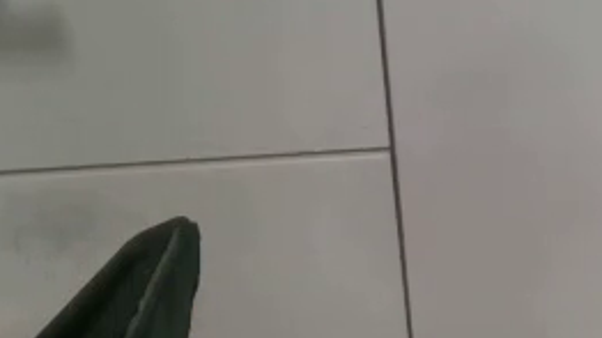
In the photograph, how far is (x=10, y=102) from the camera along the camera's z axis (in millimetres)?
353

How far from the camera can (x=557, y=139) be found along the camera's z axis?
1.087 ft

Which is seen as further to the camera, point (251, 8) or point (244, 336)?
point (244, 336)

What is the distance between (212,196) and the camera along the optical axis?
1.211 feet

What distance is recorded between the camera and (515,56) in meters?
0.312

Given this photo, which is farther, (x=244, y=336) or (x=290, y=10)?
(x=244, y=336)

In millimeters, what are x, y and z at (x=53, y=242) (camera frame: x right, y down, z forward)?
(-120, 38, 396)

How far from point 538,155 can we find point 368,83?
86 millimetres

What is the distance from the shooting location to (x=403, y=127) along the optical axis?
337 millimetres

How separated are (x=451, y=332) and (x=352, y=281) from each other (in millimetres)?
67

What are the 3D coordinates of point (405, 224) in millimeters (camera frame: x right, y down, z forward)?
(52, 27, 368)

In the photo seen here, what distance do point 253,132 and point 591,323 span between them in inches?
8.43

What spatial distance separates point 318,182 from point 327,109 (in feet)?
0.129

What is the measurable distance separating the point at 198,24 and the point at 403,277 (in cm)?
16.1

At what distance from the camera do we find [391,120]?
33.7 centimetres

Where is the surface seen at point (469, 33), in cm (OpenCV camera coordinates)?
(6.9, -5.5, 30.8)

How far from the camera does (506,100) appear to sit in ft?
1.063

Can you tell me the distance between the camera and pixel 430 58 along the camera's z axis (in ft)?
1.041

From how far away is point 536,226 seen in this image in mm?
361

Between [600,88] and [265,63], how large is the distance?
144mm
